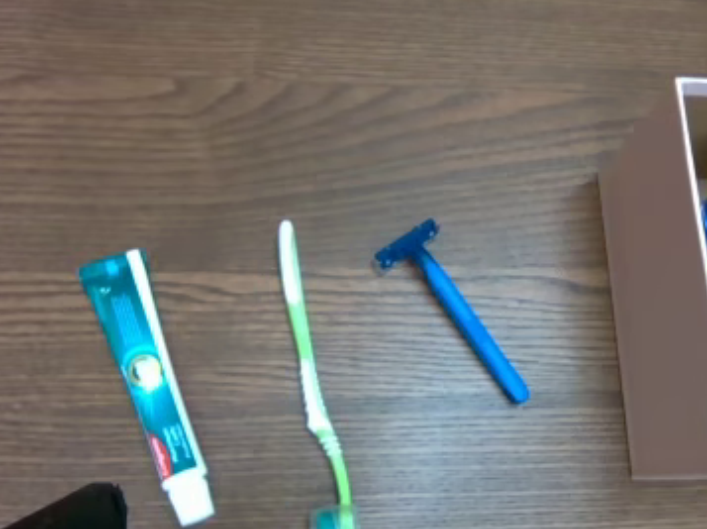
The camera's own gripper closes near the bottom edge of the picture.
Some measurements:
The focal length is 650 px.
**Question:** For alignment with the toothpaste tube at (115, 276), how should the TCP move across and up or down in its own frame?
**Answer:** The sideways and vertical offset from the gripper's axis to the toothpaste tube at (115, 276) is 17.2 cm to the left and 6.9 cm down.

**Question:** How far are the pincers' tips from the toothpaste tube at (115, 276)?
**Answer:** The toothpaste tube at (115, 276) is located 29.7 cm from the end effector's fingertips.

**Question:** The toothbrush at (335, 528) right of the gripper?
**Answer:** no

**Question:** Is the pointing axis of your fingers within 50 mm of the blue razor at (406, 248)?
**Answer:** no

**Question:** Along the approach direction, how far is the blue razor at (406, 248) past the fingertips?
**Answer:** Along the gripper's pointing direction, the blue razor at (406, 248) lies ahead of the fingertips by 26.2 cm.

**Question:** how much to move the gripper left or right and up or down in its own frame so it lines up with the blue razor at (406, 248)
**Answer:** In the gripper's frame, pointing the fingers straight at the blue razor at (406, 248) calls for a shift of 2.2 cm to the left and 6.6 cm down.

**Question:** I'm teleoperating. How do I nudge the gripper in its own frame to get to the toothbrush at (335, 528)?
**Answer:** Using the gripper's own axes, the move from the fingertips to the toothbrush at (335, 528) is 5.4 cm to the left, 17.1 cm down and 16.0 cm forward.

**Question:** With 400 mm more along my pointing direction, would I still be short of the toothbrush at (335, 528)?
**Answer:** no

